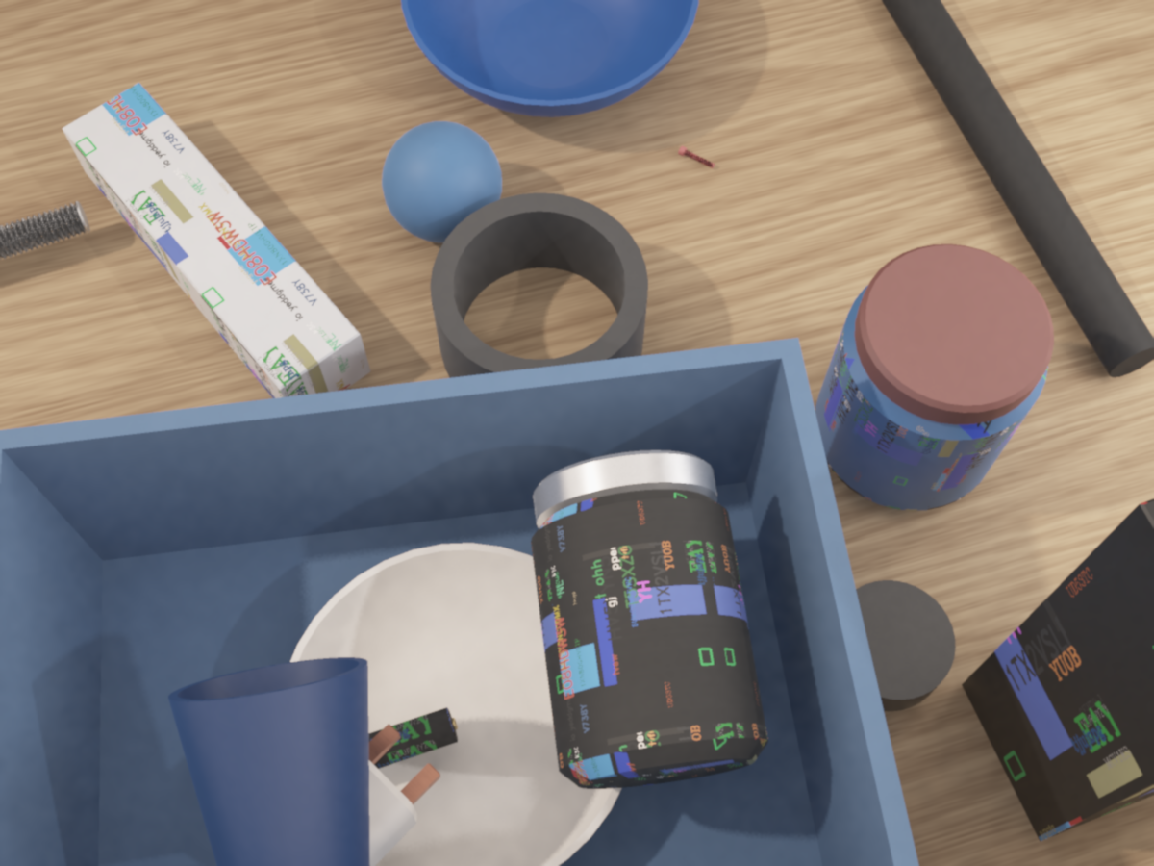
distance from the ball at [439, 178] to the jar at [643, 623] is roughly 25.0 centimetres
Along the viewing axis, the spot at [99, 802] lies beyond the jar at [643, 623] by 8.0 centimetres.
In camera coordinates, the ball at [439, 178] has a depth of 62.6 centimetres.
